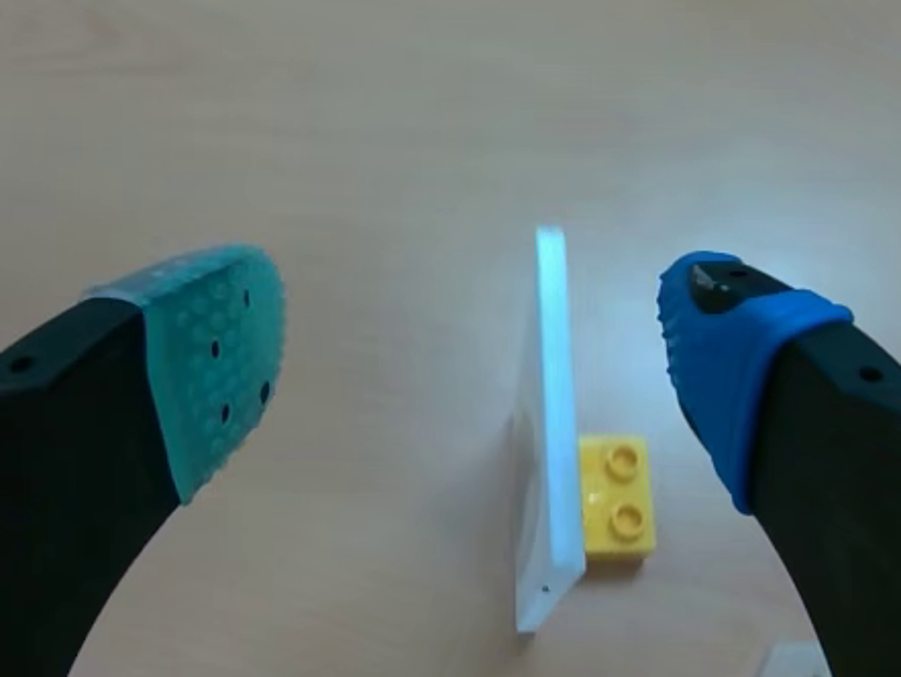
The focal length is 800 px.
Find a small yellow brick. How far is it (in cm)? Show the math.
Pixel: (612, 478)
Endpoints: (614, 437), (620, 559)
Span in the image = √((620 − 614)² + (559 − 437)²) = 122 px
Actual span ≈ 3.4 cm
Distance from the camera = focal length × actual span ÷ span in the image = 800 × 3.4 ÷ 122 = 22.3 cm
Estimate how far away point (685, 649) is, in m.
0.221
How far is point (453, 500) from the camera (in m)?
0.238
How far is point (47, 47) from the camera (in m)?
0.314
